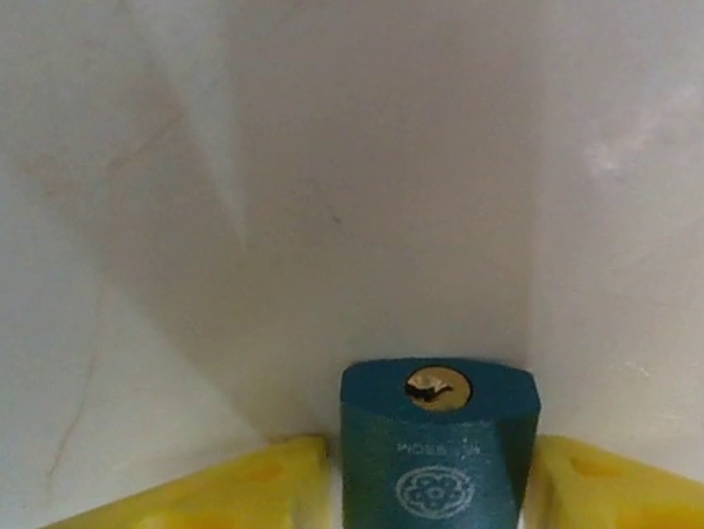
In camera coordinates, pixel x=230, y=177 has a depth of 70mm.
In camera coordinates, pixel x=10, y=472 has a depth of 93mm.
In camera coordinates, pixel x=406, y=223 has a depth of 73mm.
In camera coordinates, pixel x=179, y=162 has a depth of 69mm.
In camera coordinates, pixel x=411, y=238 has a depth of 74mm.
